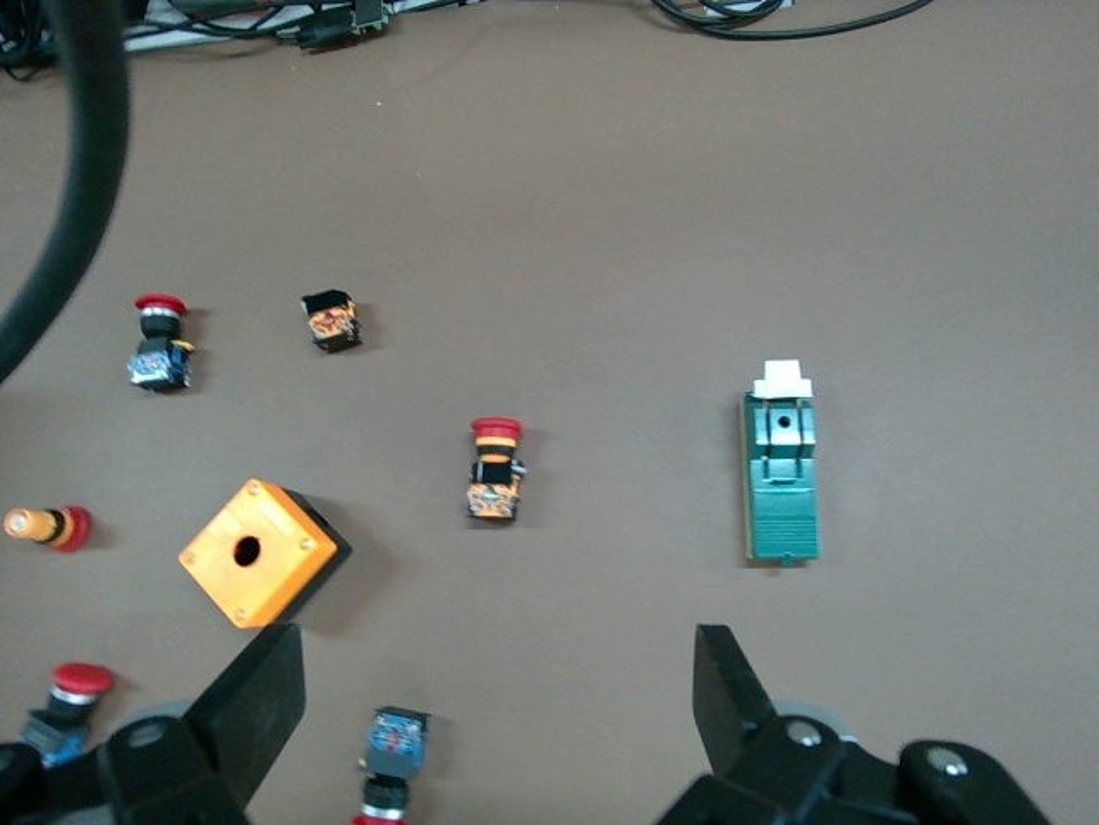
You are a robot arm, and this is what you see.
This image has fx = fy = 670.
Q: Estimate the physical length of the green switch at x=777, y=413 from the picture. (in metres)
A: 0.140 m or so.
Q: Across, is the green switch at x=777, y=413 bigger than 0.035 m? Yes or no?
A: Yes
Q: Checking: how far is the orange box at x=265, y=554 from my camera right now in metres?
A: Roughly 0.459 m.
